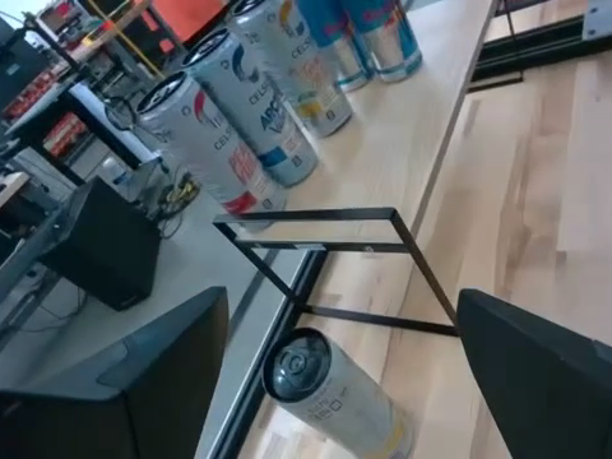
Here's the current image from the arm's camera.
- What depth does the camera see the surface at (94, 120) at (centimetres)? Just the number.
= 320.4
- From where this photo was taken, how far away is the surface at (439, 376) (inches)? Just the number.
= 15.0
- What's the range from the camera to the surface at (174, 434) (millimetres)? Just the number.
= 73
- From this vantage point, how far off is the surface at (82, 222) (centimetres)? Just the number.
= 219.3
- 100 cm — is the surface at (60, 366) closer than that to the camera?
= No
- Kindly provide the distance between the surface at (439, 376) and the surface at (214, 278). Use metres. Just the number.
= 1.875
